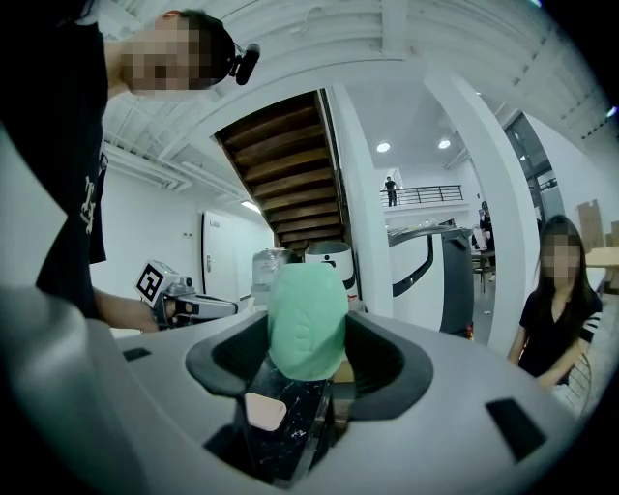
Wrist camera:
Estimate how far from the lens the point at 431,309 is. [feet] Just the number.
2.6
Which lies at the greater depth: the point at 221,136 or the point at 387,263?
point at 221,136
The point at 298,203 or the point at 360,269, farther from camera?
point at 298,203
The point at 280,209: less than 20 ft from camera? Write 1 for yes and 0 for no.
1
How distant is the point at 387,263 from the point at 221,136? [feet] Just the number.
7.0
